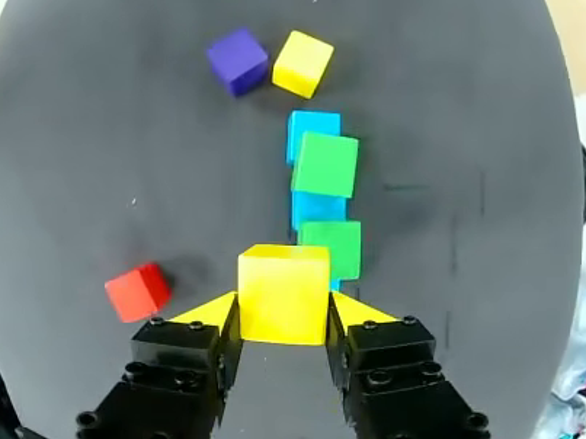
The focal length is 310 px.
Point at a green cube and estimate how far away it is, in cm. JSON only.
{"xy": [324, 166], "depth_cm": 15.2}
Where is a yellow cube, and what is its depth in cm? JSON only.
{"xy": [303, 60], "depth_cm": 18.3}
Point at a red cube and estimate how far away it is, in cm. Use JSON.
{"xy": [137, 292], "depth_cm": 16.7}
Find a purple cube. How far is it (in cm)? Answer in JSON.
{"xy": [237, 57], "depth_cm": 18.1}
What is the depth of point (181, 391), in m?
0.053
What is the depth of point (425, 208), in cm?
21.7
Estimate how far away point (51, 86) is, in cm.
19.4
